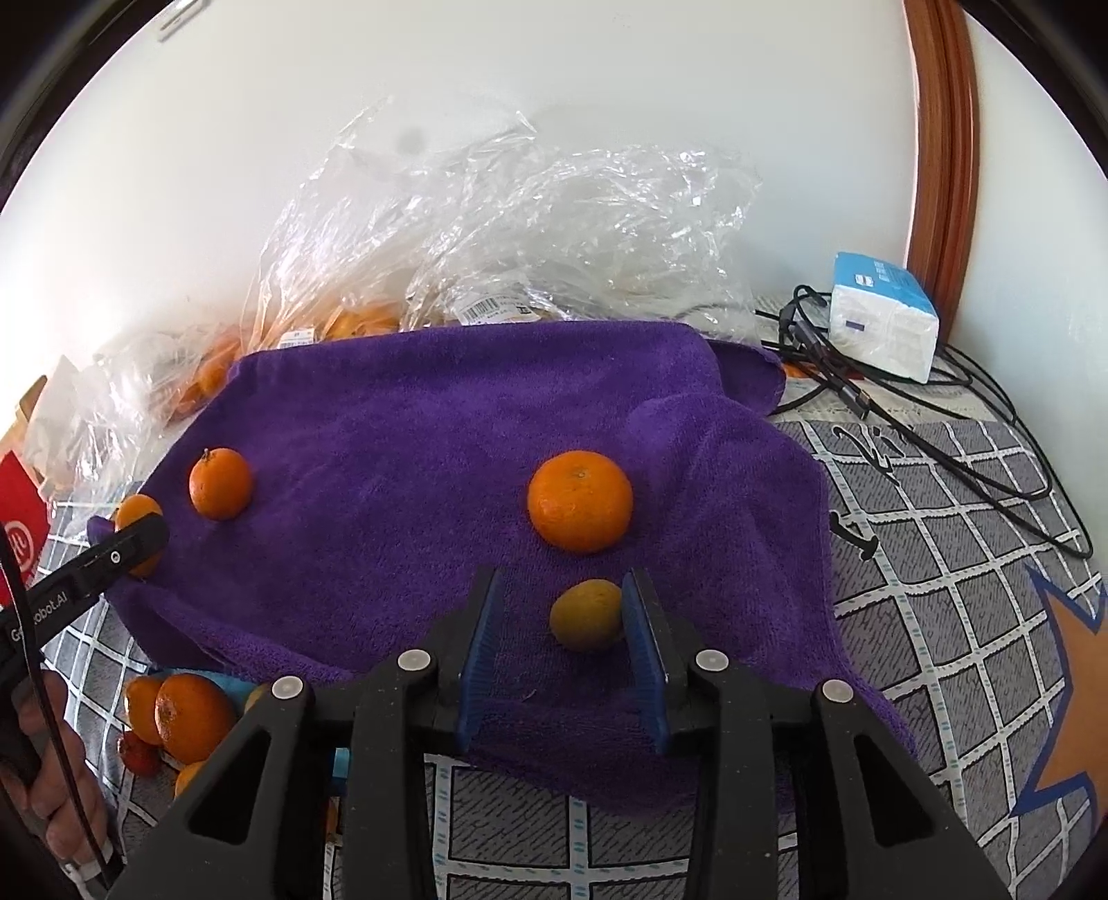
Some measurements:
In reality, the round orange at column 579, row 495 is 1.5 in wide.
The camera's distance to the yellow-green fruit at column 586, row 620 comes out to 4.8 in.
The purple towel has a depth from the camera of 8.4 in.
